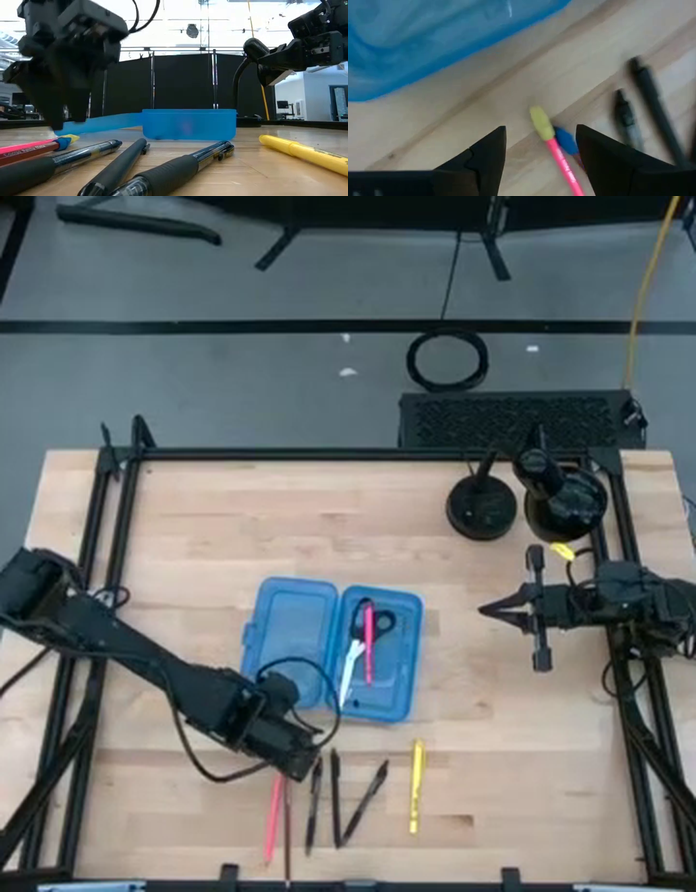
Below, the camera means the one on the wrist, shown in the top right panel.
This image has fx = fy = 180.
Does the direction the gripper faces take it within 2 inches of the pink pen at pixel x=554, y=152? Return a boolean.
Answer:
true
